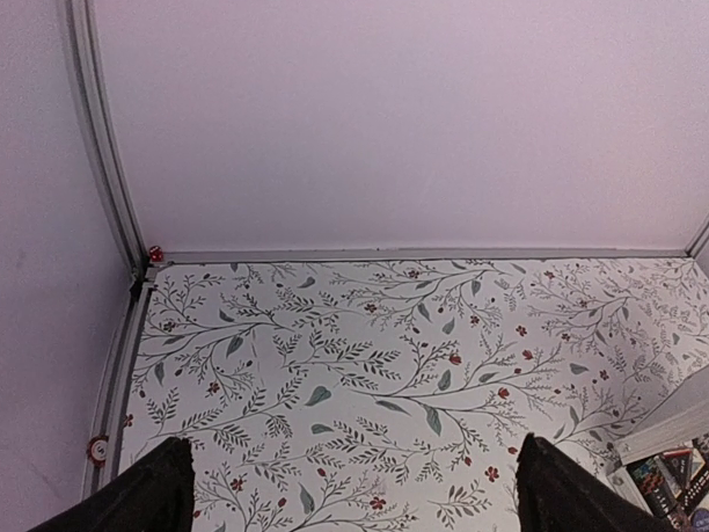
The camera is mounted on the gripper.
**Question:** Need depth of the spot at x=489, y=377 from the camera. No need to be exact.
**Answer:** 454 millimeters

**Question:** Estimate the real-world distance between the spot at x=489, y=377 and the spot at x=475, y=191. No need to be exact.
**Answer:** 267 millimeters

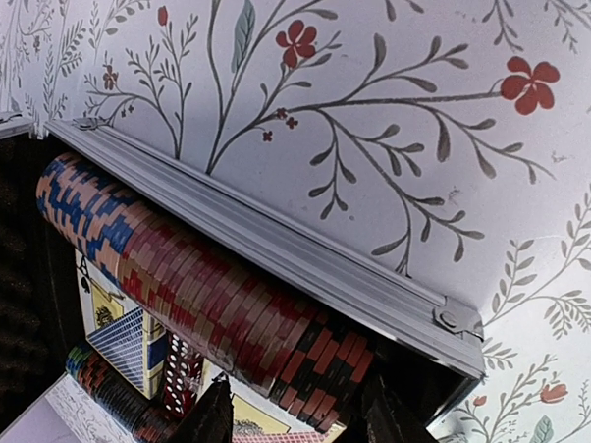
**Question:** Need depth of the spot at x=261, y=392 from the camera. No need to be exact.
**Answer:** 94 millimeters

**Question:** Estimate the real-world distance between the spot at x=157, y=88 and the spot at x=261, y=392. No need to be exact.
**Answer:** 129 millimeters

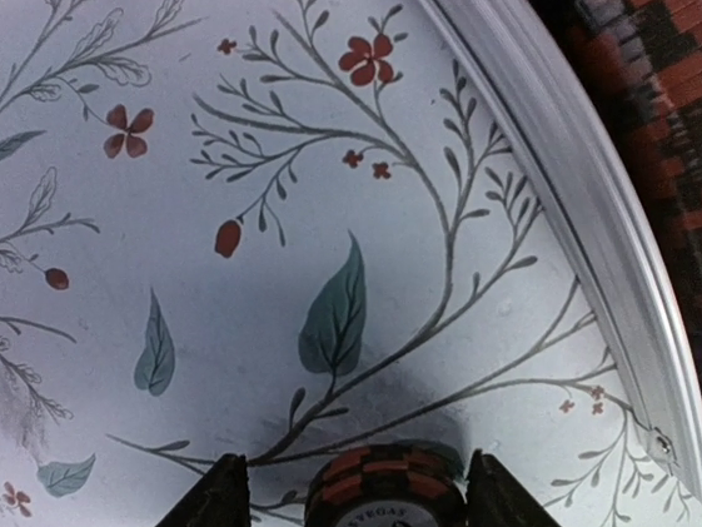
**Question:** Need depth of the spot at x=275, y=240 from the camera. No need to be exact.
**Answer:** 91 millimeters

**Question:** Estimate the real-world distance between the spot at x=275, y=240 and the spot at x=529, y=21. No need to be exact.
**Answer:** 66 millimeters

